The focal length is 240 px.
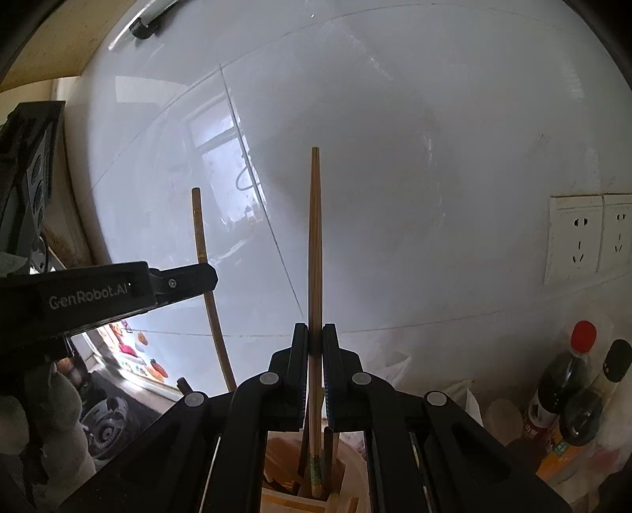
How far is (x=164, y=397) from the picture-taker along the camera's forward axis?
0.480 m

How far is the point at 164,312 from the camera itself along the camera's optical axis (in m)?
0.297

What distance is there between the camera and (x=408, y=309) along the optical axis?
0.619ft

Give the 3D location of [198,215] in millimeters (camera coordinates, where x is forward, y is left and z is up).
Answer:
(137, 71, 32)

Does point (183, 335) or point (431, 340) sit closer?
point (431, 340)

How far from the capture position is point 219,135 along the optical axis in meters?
0.169

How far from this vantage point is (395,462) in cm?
4.5

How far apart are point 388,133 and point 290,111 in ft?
0.230

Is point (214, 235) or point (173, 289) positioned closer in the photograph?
point (173, 289)

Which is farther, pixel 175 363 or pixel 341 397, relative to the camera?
pixel 175 363

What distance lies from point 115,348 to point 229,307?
547mm

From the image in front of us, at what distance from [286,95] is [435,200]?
0.129m

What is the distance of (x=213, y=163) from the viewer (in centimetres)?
18.1

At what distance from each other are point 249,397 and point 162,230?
232mm

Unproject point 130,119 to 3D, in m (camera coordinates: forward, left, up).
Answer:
(0.178, 0.208, 0.169)

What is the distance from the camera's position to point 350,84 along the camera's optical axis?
0.421 feet

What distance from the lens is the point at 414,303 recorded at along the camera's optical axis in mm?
184
